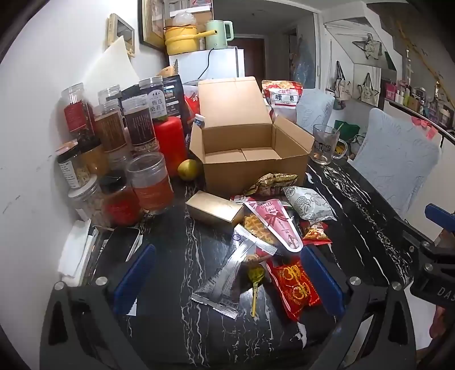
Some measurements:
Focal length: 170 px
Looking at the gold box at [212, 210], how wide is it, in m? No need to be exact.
0.05 m
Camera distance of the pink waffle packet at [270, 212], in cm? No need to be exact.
Roughly 29 cm.
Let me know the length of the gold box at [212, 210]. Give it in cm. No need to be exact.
Maybe 11 cm.
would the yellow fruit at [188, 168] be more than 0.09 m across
Nope.
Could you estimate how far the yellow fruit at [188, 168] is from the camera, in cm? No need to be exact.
42 cm.
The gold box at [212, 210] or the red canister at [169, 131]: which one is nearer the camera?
It's the gold box.
